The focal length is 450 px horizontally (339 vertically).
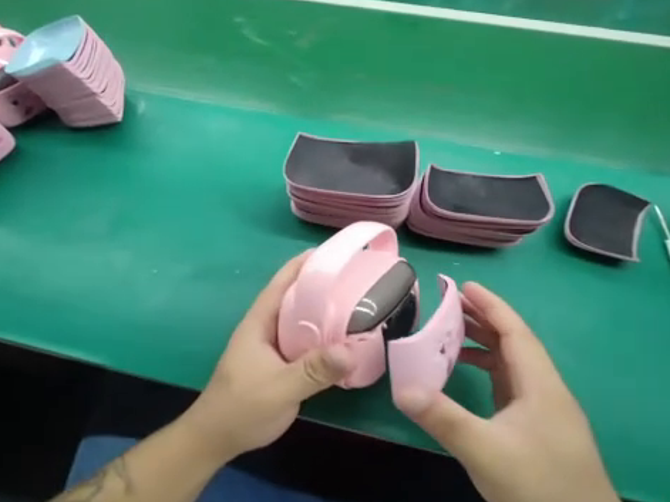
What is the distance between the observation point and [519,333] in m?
0.301

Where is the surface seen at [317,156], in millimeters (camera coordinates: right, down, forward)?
(-15, -107, 367)

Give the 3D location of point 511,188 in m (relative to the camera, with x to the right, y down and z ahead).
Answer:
(0.161, -0.081, 0.434)

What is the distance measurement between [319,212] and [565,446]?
0.242 meters

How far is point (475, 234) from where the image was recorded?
41.0cm

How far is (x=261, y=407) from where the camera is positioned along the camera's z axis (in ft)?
0.904

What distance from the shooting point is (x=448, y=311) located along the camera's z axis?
294 mm

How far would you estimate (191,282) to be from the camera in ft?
1.242

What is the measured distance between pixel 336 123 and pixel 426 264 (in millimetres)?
244

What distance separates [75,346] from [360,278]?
0.237 meters

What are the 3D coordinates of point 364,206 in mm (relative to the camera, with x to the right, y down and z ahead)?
(22, -50, 368)

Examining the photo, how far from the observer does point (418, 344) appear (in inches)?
10.36

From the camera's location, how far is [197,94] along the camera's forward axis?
1.676 ft

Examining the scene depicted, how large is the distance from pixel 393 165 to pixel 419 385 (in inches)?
8.29

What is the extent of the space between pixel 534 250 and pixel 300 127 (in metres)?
0.295

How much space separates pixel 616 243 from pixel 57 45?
599 mm

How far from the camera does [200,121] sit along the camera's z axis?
0.489 meters

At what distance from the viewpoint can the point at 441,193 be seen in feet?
1.331
